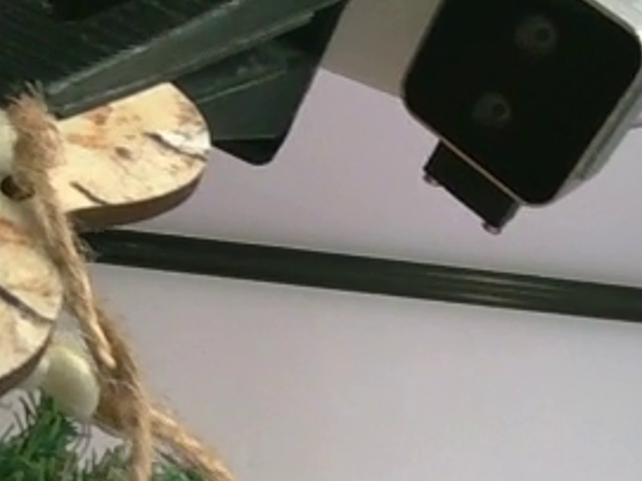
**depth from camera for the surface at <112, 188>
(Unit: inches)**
Approx. 4.9in.

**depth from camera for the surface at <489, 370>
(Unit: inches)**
Approx. 37.9in.

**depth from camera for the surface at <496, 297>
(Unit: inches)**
Approx. 39.9in.

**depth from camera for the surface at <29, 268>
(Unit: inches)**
Approx. 4.3in.

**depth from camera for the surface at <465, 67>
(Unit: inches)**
Approx. 7.4in.

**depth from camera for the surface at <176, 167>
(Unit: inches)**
Approx. 5.3in.

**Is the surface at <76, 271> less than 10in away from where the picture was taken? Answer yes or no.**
Yes.

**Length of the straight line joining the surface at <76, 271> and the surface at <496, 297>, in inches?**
Approx. 36.7in.

